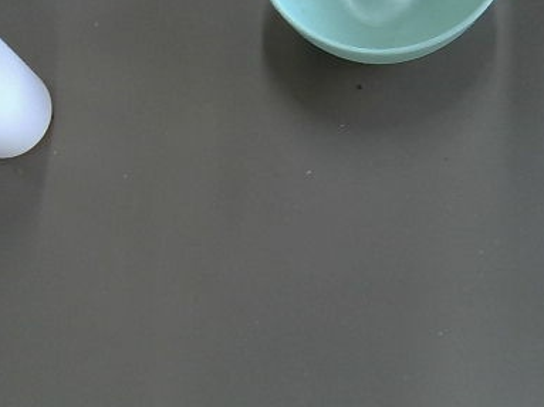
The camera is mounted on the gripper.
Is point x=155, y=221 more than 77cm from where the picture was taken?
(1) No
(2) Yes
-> 1
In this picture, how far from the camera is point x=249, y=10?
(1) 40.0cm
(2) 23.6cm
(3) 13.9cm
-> 1
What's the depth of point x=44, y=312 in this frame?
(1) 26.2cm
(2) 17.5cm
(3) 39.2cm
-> 3
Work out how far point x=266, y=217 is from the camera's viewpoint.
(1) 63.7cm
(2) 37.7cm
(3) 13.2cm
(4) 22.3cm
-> 2
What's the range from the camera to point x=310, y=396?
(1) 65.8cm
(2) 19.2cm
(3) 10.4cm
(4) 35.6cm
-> 4
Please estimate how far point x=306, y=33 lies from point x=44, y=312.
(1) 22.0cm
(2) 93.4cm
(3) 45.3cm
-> 1
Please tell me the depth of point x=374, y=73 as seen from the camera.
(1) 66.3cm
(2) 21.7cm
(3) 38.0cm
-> 3
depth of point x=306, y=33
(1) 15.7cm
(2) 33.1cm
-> 2
